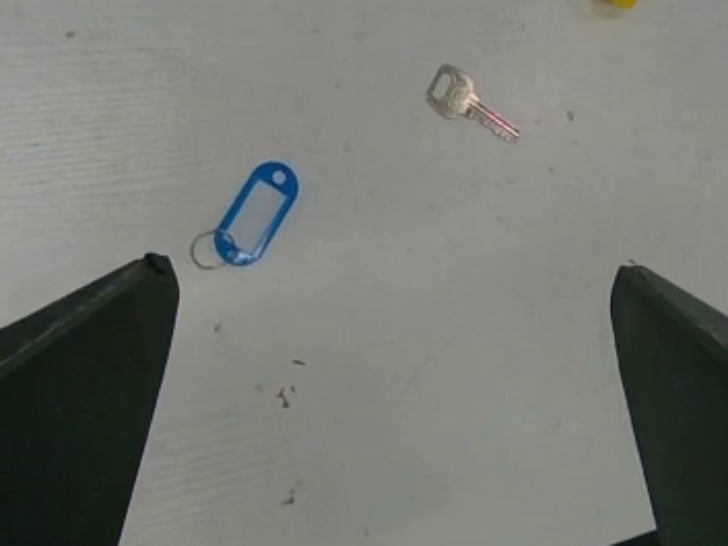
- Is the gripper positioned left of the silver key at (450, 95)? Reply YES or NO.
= YES
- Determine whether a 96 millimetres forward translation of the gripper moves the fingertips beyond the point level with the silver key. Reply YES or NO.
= NO
